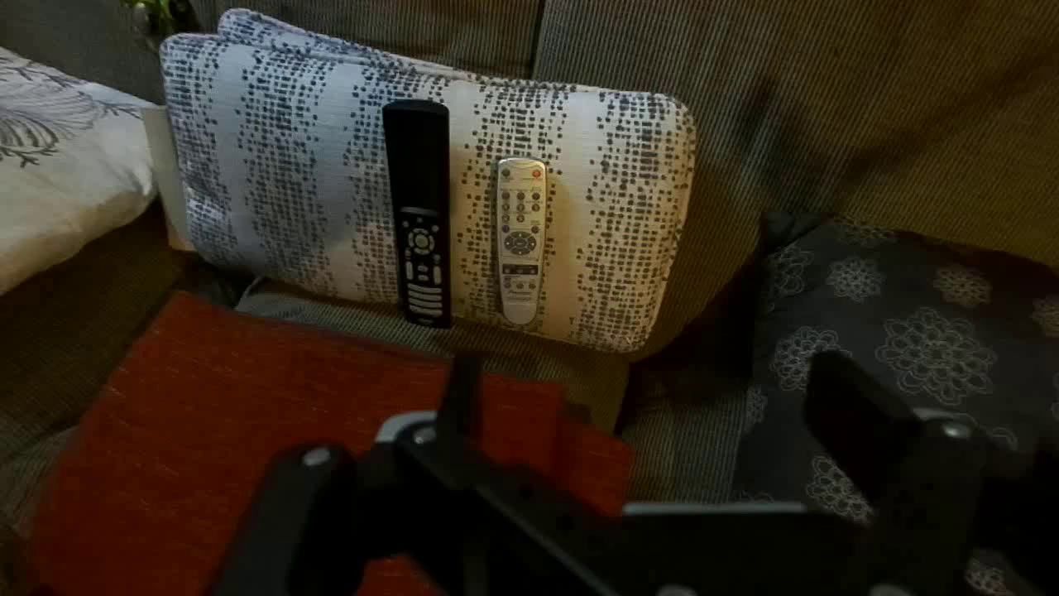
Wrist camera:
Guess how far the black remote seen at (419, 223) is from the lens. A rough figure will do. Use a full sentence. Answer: The camera is separated from the black remote seen at (419, 223) by 58 centimeters.
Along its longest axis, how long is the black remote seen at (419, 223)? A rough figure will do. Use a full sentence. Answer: The maximum extent of the black remote seen at (419, 223) is roughly 23 centimeters.
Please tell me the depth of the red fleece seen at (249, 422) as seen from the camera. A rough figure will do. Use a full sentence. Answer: The red fleece seen at (249, 422) is at a depth of 56 centimeters.
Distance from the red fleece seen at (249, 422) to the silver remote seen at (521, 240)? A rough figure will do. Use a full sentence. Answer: The actual distance between the silver remote seen at (521, 240) and the red fleece seen at (249, 422) is close to 30 centimeters.
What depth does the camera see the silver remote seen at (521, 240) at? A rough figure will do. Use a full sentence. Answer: The estimated depth of the silver remote seen at (521, 240) from the camera is 58 centimeters.
